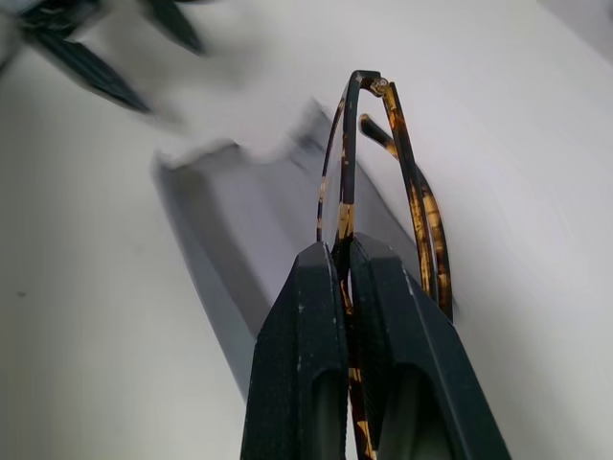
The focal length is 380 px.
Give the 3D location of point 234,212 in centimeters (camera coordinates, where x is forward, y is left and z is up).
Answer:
(24.2, 4.3, 1.1)

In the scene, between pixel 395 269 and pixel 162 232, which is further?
pixel 162 232

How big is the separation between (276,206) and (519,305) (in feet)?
0.541

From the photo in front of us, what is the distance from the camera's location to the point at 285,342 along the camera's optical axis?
63mm

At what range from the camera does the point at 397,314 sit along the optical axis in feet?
0.208

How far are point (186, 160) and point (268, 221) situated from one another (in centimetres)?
7.2

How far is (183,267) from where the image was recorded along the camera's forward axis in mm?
217

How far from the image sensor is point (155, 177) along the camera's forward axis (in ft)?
0.807

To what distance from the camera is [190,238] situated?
227mm

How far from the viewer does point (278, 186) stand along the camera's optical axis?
257mm

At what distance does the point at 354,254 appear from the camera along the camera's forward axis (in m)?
0.081

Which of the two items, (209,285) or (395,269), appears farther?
(209,285)

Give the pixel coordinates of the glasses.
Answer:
(414, 190)

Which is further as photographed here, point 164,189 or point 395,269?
point 164,189

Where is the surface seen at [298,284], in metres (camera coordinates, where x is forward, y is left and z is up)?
(0.073, 0.001, -0.010)

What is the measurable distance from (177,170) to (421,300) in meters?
0.218

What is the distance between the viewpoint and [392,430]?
6.3cm
